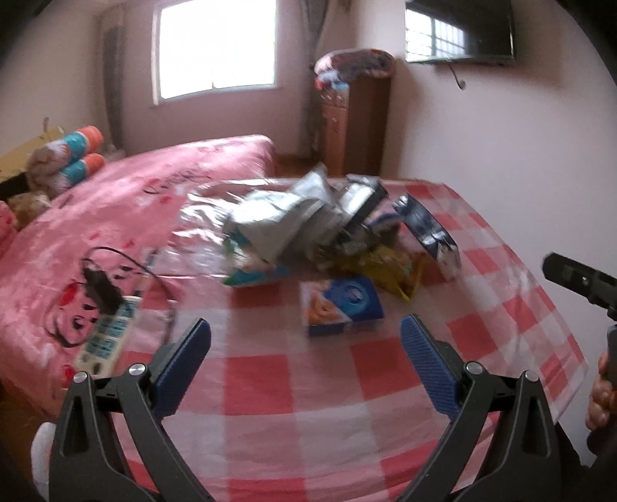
which farther pixel x=449, y=275 vs pixel x=278, y=402 ... pixel x=449, y=275
distance camera to pixel x=202, y=262 ... 282 millimetres
greater camera distance (pixel x=323, y=151, pixel x=309, y=414) ... pixel x=323, y=151
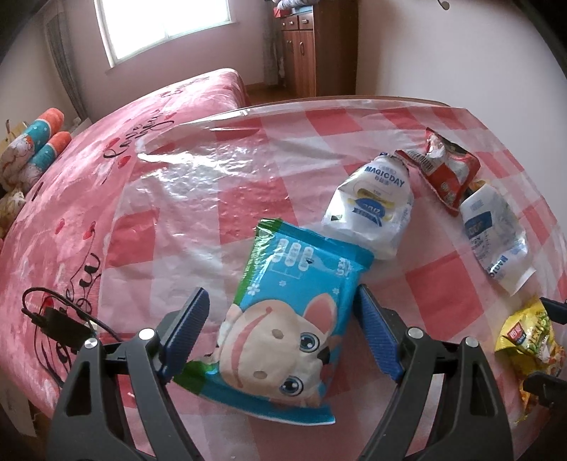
which farther pixel x=198, y=59 vs pixel x=297, y=409 ... pixel x=198, y=59
distance camera to pixel x=274, y=53 ... 1675 millimetres
greater camera distance (pixel x=335, y=133, pixel x=441, y=181) ... pixel x=335, y=133
